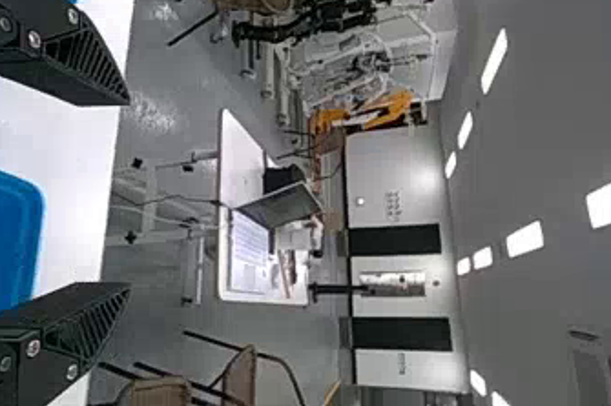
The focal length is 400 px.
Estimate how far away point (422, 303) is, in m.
8.440
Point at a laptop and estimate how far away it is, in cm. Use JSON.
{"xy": [289, 204], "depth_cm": 131.0}
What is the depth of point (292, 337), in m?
4.629
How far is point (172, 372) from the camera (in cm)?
214.2
